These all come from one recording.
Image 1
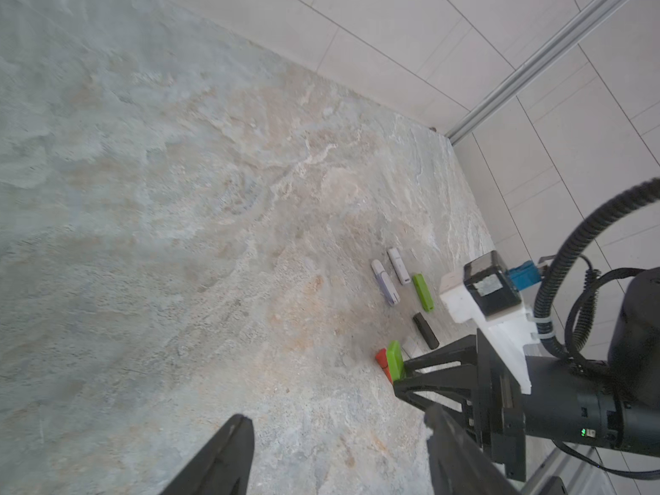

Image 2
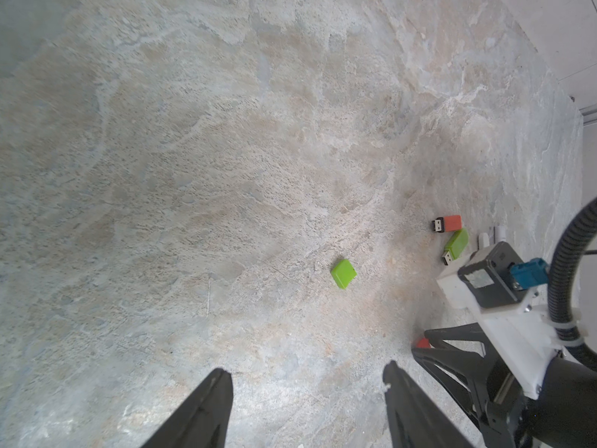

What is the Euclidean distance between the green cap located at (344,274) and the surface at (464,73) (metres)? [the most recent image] About 0.308 m
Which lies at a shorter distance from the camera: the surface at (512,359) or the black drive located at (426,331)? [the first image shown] The surface at (512,359)
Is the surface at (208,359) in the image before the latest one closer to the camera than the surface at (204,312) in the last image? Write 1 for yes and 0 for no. 0
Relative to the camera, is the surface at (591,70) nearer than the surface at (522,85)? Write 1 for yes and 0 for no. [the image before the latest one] 1
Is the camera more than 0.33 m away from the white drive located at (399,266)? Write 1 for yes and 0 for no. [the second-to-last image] 1
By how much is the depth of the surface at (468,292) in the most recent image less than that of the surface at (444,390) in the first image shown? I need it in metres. 0.038 m
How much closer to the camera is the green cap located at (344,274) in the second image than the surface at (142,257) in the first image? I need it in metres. 0.042 m
